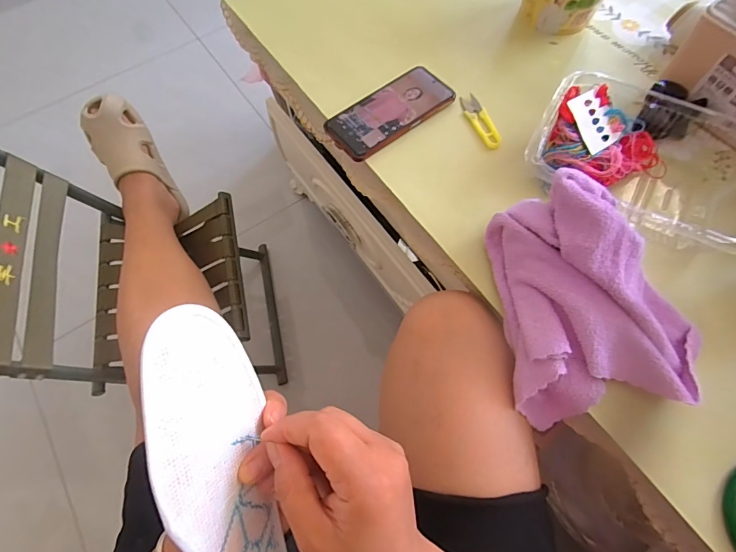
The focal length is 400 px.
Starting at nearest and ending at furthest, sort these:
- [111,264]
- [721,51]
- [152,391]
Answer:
[152,391] < [721,51] < [111,264]

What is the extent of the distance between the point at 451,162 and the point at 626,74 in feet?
0.924

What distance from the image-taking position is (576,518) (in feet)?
2.145

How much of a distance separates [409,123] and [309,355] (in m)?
0.841

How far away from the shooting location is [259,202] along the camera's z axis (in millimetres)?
1151

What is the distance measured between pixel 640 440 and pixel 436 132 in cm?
39.5

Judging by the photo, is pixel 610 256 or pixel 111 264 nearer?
pixel 610 256

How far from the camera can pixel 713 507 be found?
0.322 m

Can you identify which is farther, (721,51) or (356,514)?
(721,51)

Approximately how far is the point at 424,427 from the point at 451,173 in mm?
294

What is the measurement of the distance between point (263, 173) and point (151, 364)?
1012mm

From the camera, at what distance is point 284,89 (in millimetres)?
603

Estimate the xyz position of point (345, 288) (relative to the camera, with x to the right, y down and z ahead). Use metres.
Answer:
(-0.072, 0.039, 1.255)

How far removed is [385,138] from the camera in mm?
492

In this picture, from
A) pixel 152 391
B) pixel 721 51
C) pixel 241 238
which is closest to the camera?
pixel 152 391

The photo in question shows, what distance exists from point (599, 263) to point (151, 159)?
0.768 meters

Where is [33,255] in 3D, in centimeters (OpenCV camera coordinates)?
(-48.1, -3.0, 57.1)

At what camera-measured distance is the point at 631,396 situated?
0.381 m

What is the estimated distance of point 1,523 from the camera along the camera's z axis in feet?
4.013

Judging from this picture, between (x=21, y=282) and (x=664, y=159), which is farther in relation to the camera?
(x=21, y=282)

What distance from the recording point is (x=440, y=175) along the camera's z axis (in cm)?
48.2

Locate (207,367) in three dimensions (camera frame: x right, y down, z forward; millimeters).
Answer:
(-92, 52, 227)

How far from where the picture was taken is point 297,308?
1.224 meters
